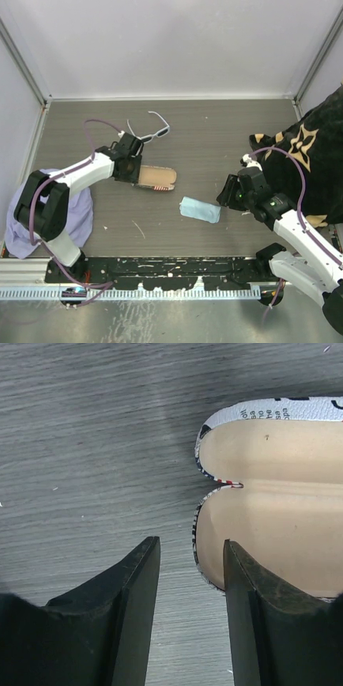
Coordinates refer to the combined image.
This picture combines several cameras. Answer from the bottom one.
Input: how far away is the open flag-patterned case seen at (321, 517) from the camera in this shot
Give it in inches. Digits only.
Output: 6.5
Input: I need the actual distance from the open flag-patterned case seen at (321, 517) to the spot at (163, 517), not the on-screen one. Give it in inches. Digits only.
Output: 3.5
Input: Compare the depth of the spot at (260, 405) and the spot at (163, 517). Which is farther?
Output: spot at (163, 517)
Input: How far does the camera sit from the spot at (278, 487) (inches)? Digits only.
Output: 6.4
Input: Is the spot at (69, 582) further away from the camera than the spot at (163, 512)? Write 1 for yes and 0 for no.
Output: 1
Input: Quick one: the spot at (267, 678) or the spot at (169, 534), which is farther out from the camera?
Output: spot at (169, 534)
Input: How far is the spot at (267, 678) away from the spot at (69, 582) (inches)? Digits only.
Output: 6.7
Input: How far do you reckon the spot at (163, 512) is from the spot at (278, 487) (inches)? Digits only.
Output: 2.6
